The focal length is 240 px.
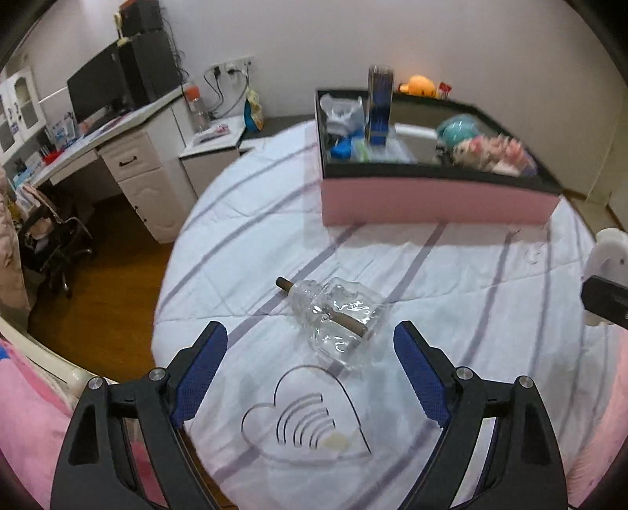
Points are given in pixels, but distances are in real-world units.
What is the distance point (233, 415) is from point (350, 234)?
0.502 feet

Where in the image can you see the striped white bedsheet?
(471, 283)

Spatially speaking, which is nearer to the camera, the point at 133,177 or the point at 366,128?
the point at 366,128

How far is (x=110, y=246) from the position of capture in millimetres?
1248

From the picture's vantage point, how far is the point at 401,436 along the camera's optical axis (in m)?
0.098

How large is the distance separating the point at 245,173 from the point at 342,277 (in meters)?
0.170

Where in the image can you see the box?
(432,200)

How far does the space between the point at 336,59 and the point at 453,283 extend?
4.127ft

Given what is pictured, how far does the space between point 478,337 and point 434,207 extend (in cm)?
10.9

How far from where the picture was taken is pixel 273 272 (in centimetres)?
17.0

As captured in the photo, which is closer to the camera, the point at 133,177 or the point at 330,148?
the point at 330,148

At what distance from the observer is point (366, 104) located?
11.95 inches

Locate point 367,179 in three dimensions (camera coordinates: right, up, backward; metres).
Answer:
(0.042, 0.056, -0.162)

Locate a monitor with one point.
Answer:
(98, 90)

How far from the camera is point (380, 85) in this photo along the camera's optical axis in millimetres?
160

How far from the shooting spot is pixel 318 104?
10.17 inches

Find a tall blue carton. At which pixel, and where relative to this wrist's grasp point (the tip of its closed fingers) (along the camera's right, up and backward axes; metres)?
(379, 106), offset (0.063, 0.169, -0.047)

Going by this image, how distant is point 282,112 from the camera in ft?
3.750

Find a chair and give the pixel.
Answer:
[55,243]

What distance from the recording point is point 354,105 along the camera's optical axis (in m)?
0.252

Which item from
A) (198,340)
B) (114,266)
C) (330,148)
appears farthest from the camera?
(114,266)

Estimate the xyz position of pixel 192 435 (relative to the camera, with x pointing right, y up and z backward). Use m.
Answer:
(-0.070, -0.108, -0.106)
